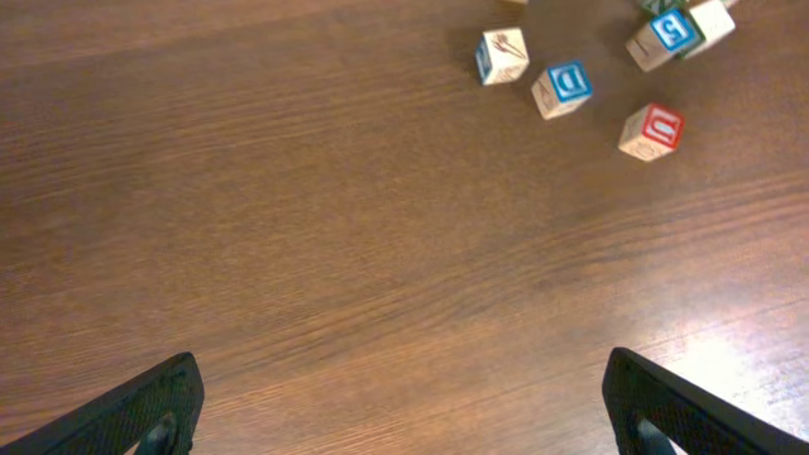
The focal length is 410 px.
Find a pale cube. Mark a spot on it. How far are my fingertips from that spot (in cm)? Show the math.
Where the fingertips would meet: pixel (401, 373), depth ≈ 9.5 cm
Pale cube: pixel (501, 54), depth ≈ 31.5 cm
Ahead = object depth - fingertip depth = 31.5 - 9.5 = 22.0 cm
Right of the fingertips ≈ 7.5 cm
Down from the fingertips ≈ -16.8 cm
Distance = sqrt(ahead^2 + right^2 + down^2) = sqrt(22.0^2 + 7.5^2 + (-16.8)^2) = 28.7 cm
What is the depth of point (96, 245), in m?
0.30
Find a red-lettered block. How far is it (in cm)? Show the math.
Position in the image: (652, 127)
Edge pixels: (643, 160), (660, 107)
Apparent span = sqrt((660 - 643)^2 + (160 - 107)^2) = 56 px
True span ≈ 4.3 cm
Depth = focal length * true span / apparent span = 410 * 4.3 / 56 = 31.5 cm
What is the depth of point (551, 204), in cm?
33.1
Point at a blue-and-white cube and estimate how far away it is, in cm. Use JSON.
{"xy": [563, 87], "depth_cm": 31.5}
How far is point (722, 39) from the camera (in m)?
0.37
